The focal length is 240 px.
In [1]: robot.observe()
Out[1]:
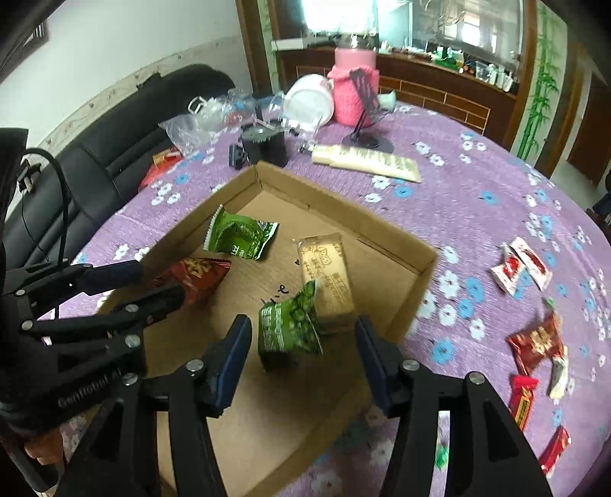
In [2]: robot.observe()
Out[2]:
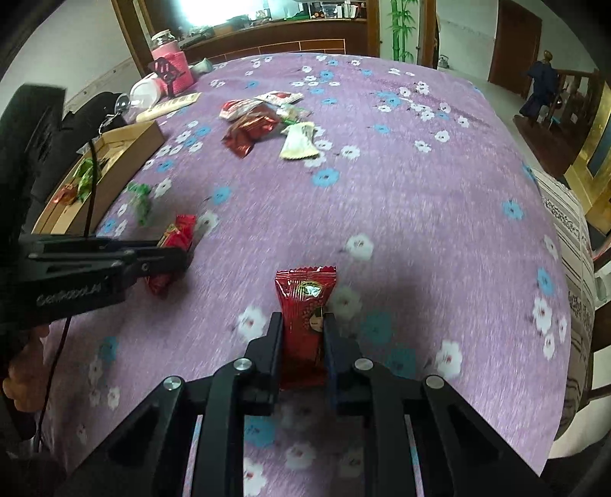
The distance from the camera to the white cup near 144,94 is 13.9 in.
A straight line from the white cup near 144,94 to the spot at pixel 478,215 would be 25.7 in long.
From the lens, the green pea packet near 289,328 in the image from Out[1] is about 5.3 in away.
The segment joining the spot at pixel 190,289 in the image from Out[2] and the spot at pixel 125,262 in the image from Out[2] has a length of 2.2 in.
